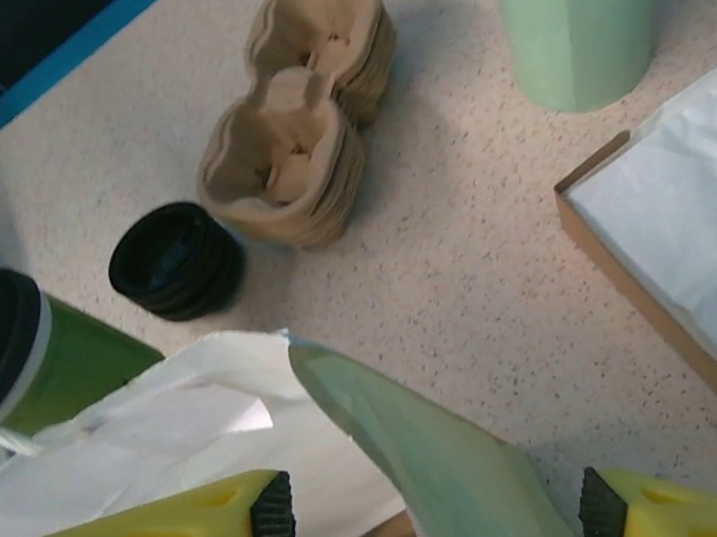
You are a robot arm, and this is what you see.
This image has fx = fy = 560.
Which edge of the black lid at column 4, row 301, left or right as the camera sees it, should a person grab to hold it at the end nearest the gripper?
right
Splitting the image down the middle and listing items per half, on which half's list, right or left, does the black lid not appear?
right
